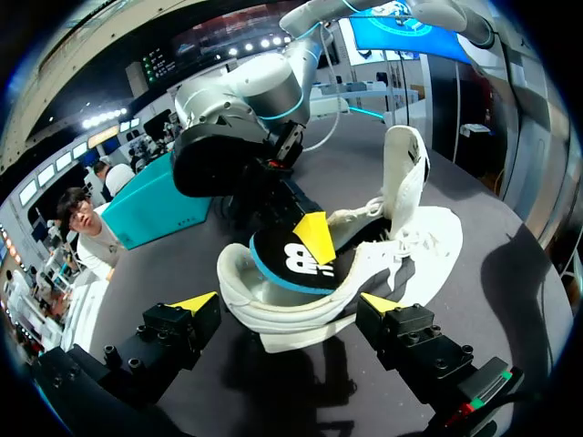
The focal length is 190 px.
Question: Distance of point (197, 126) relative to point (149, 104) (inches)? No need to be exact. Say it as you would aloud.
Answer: two hundred sixty-four inches

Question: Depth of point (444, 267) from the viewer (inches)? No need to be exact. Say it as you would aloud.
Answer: six inches

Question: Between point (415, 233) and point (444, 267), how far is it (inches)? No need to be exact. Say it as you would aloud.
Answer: three inches

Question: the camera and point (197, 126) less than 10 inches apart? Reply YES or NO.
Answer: YES

